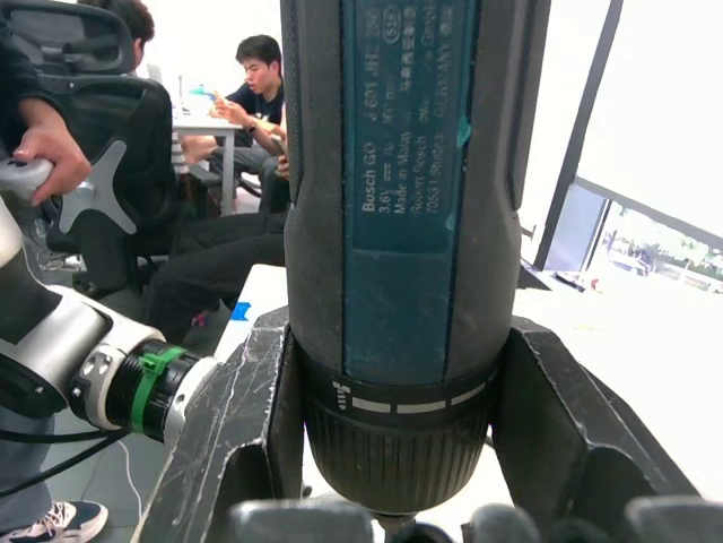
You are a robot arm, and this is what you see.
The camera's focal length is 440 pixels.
From where the camera stands, is point (379, 233) or point (123, 419) closer? -> point (379, 233)
Quick one: depth of point (345, 333)? Report lengths in m. Number only. -> 0.066
Where along the depth axis is point (310, 123), counting from the camera? Report lengths in m. Number only. -> 0.061
Depth of point (297, 125) from the viewer? Report lengths in m. Number only. -> 0.063
